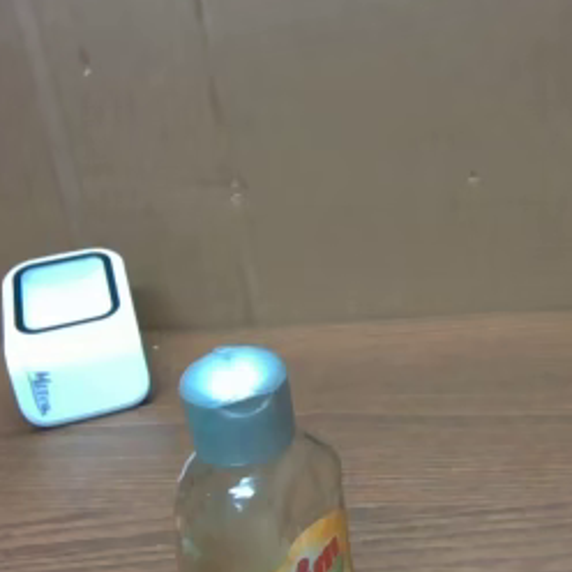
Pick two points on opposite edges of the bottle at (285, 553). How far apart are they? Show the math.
Real span ≈ 5.3 cm
Endpoints: (181, 569), (348, 544)
Span in pixels = √((348 − 181)² + (569 − 544)²) = 169 px
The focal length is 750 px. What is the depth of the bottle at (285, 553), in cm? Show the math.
Distance from the camera = focal length × real span / span in pixels = 750 × 5.3 / 169 = 23.5 cm
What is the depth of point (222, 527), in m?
0.22
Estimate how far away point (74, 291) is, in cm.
55.0
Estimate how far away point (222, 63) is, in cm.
56.5
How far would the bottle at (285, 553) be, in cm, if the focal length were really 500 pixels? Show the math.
Distance from the camera = focal length × real span / span in pixels = 500 × 5.3 / 169 = 15.7 cm
